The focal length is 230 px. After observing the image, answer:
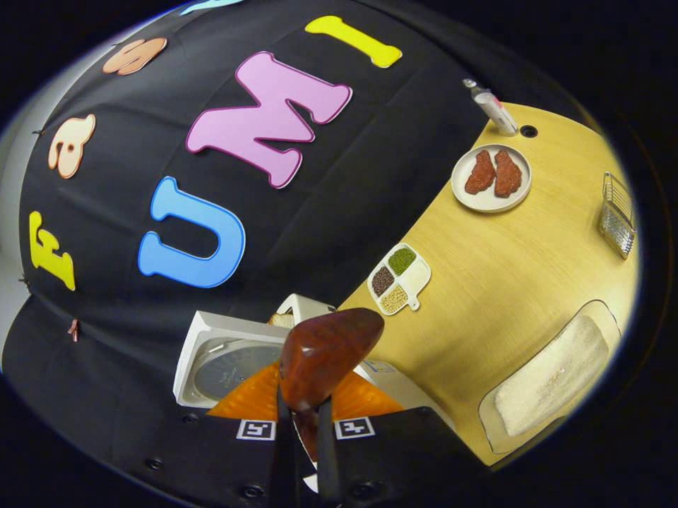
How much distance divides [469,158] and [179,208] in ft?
2.490

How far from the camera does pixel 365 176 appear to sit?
0.564m

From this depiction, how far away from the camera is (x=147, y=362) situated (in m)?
0.532

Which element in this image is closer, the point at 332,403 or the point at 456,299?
the point at 332,403

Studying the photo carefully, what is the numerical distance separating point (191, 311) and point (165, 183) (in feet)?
1.504

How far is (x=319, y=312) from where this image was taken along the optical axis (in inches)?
21.30

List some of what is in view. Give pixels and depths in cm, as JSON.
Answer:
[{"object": "wooden spoon", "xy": [325, 356], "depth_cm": 7.3}]

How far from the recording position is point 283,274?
25.02 inches

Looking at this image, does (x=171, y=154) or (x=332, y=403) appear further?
(x=171, y=154)

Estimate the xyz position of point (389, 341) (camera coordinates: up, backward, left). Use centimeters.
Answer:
(-22.8, -48.1, -12.4)

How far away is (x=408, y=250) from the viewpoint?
553 mm

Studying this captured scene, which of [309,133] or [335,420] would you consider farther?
[309,133]

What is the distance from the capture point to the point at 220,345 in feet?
0.773

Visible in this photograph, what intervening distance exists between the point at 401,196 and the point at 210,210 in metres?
0.520

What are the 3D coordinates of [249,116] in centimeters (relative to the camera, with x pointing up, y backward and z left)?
(36.7, -40.2, 18.9)

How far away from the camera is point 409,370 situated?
39.8 cm

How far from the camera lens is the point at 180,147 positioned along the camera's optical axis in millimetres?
385

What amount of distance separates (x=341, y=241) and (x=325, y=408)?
57.4 centimetres
